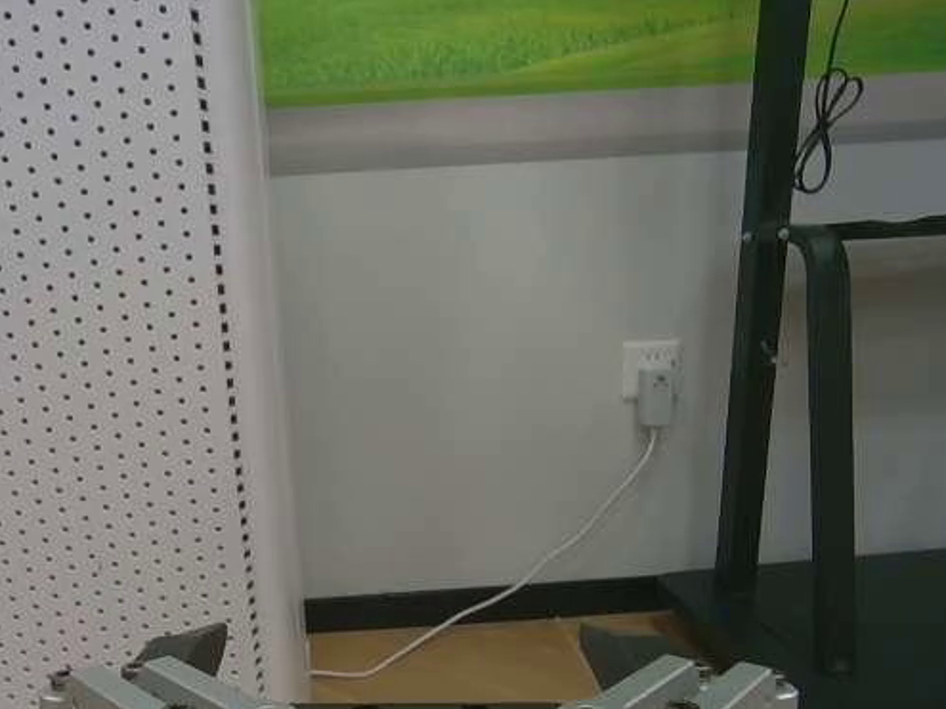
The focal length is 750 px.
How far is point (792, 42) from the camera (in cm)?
86.0
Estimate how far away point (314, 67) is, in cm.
97.0
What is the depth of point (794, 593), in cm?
104.7
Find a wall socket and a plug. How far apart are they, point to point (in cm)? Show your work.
Wall socket: pixel (641, 354), depth ≈ 108.5 cm
Plug: pixel (654, 402), depth ≈ 107.8 cm
Difference across the image ≈ 7.2 cm
Depth difference = 108.5 − 107.8 = 0.7 cm
Total distance = √(difference across the image² + depth difference²) = √(7.2² + 0.7²) = 7.2 cm
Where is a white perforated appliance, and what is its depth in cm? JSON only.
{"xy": [21, 440], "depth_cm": 56.4}
